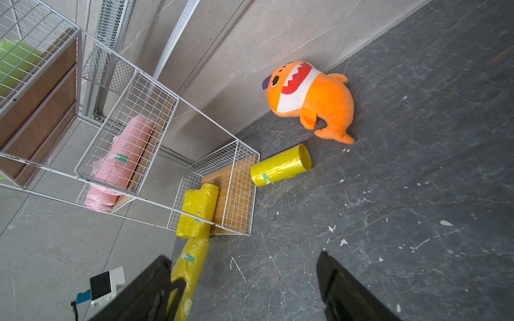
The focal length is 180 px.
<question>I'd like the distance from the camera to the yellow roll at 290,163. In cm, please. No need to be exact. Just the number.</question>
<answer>35</answer>
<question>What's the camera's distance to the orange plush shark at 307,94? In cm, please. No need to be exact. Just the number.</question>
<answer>35</answer>
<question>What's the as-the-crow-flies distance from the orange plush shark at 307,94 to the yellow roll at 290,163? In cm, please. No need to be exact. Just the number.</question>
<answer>13</answer>
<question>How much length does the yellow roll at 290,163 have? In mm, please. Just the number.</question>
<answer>132</answer>
